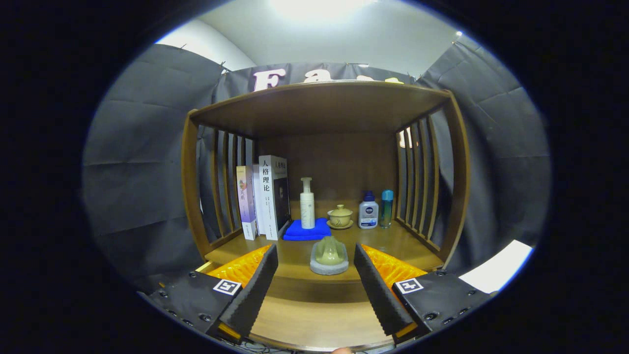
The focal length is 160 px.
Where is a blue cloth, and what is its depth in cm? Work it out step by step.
Location: (296, 234)
Endpoints: (285, 231), (329, 228)
Span in the image = sqrt((329 - 285)**2 + (231 - 228)**2) = 44 px
Physical span ~ 12.6 cm
Distance = focal length * physical span / span in the image = 160 * 12.6 / 44 = 45.8 cm
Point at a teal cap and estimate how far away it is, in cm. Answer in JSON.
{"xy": [387, 193], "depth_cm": 45.7}
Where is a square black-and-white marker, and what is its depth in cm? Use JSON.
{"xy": [409, 285], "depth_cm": 5.9}
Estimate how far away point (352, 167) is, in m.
0.558
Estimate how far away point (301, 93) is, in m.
0.243
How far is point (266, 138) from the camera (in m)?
0.569
